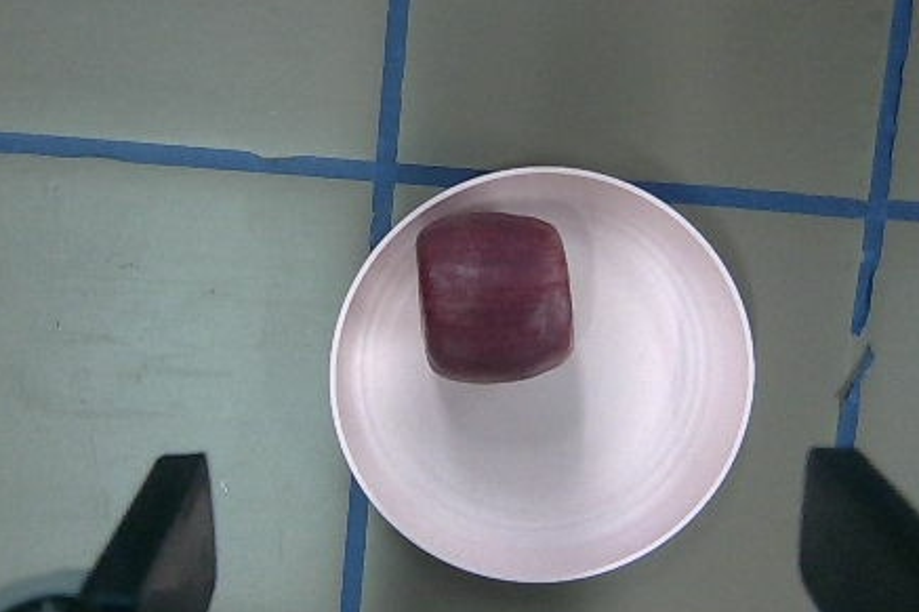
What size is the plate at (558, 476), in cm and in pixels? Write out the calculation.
Actual span ≈ 19.4 cm
Edge pixels: (331, 374), (753, 374)
Span in the image = 753 - 331 = 422 px
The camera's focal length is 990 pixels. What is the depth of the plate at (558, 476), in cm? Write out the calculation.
Depth = focal length · actual span / span in the image = 990 · 19.4 / 422 = 45.5 cm
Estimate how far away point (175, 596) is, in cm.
12.6
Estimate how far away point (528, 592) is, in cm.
49.2
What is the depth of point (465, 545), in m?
0.465
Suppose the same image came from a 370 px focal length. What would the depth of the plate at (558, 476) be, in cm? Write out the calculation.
Depth = focal length · actual span / span in the image = 370 · 19.4 / 422 = 17.0 cm
